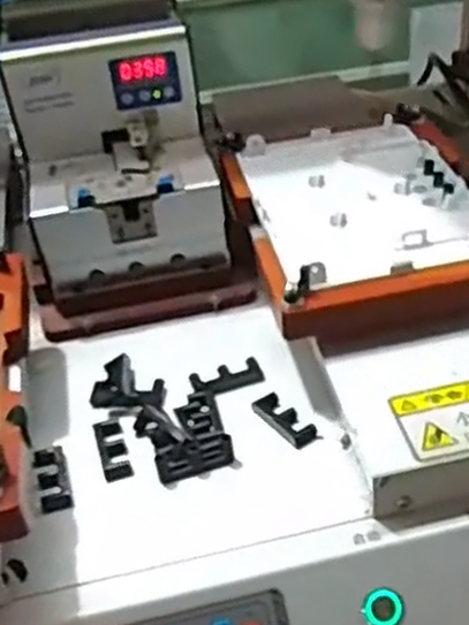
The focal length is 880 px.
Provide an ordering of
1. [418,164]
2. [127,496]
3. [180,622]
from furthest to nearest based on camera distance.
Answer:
[418,164], [127,496], [180,622]

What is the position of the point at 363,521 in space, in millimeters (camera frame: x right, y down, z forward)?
(65, 106, 435)

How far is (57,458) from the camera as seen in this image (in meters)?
0.496

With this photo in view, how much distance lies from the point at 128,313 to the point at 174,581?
0.228 m

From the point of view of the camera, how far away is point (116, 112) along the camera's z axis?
0.617 metres

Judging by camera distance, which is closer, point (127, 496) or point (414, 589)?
point (414, 589)

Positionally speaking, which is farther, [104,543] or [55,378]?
[55,378]

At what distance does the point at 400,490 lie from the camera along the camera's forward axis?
433 mm

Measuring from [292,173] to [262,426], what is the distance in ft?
0.644

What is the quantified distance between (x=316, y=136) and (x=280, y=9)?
61.12 inches

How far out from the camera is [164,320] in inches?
23.58

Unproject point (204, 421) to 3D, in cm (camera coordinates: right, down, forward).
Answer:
(-1.7, 6.4, 50.7)

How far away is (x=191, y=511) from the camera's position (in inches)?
18.16

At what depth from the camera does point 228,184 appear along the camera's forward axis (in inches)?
23.36

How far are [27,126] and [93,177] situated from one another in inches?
2.29

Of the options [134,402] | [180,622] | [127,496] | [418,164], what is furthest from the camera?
[418,164]

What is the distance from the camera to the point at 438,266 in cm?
50.2

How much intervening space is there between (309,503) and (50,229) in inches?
9.88

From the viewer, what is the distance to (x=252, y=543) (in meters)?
0.437

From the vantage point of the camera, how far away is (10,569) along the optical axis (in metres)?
0.433

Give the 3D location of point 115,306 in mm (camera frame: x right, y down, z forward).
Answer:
(-80, -3, 609)

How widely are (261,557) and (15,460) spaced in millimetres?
126

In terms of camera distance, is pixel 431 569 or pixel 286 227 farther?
pixel 286 227
